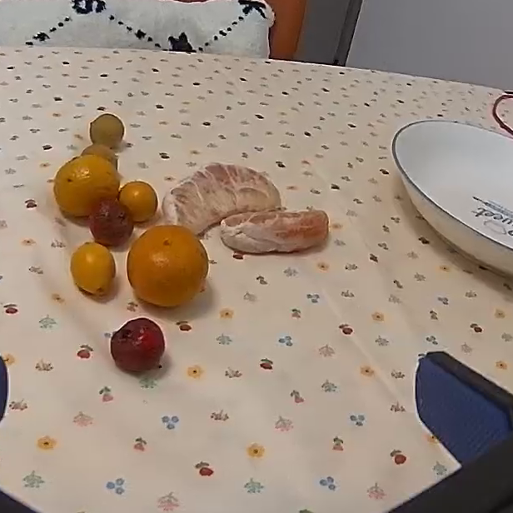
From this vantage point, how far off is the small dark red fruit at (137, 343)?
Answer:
Around 27 cm.
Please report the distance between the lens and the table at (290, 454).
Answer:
Around 26 cm.
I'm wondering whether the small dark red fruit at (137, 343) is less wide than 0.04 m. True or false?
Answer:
True.
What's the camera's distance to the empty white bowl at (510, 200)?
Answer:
Around 49 cm.
